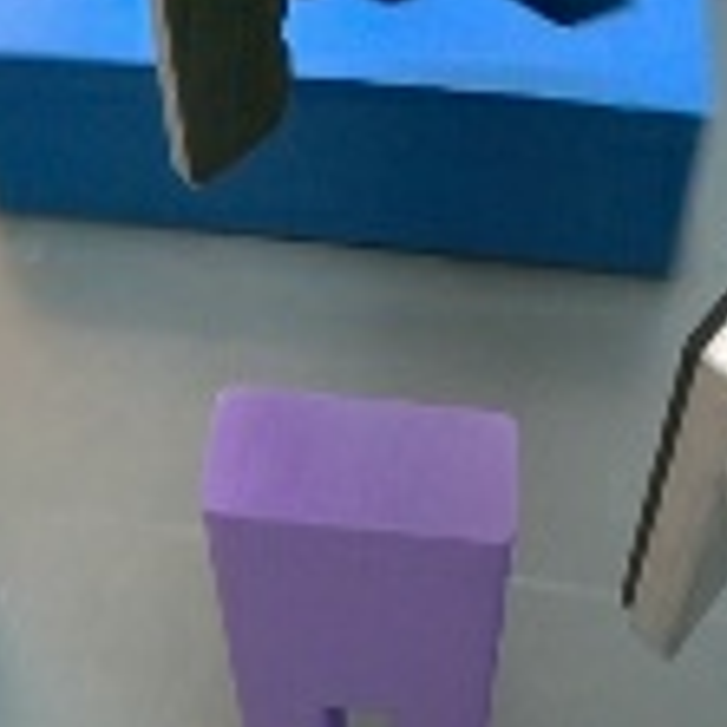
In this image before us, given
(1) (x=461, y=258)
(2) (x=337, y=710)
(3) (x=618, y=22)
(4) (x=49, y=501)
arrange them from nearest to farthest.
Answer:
(2) (x=337, y=710), (4) (x=49, y=501), (3) (x=618, y=22), (1) (x=461, y=258)

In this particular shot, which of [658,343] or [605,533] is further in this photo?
[658,343]

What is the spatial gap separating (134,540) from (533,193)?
0.142 metres

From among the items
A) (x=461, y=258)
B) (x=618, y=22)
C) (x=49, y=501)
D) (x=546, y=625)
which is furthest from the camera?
(x=461, y=258)

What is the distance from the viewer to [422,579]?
0.172 m

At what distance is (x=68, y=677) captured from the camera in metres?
0.264

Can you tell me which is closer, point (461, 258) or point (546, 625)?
point (546, 625)

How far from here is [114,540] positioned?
285 mm

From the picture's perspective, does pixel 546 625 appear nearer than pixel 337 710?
No

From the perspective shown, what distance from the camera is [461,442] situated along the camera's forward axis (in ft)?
0.570

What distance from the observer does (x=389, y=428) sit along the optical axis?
17.6cm

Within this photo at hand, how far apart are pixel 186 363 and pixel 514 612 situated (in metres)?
0.117

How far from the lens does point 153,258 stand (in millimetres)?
339

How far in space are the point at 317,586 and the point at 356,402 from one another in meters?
0.025

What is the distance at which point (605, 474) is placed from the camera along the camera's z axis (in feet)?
0.960

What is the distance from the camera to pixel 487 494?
16.9 cm

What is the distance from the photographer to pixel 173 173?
332 millimetres

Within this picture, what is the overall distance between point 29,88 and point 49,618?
0.124m

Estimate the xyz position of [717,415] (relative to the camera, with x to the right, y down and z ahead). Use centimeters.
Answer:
(4.0, 0.4, 11.4)

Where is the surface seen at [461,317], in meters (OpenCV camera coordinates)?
(0.031, -0.010, 0.324)

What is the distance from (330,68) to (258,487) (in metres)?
0.157

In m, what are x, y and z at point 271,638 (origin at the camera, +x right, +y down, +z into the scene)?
(-0.017, 0.039, 0.189)
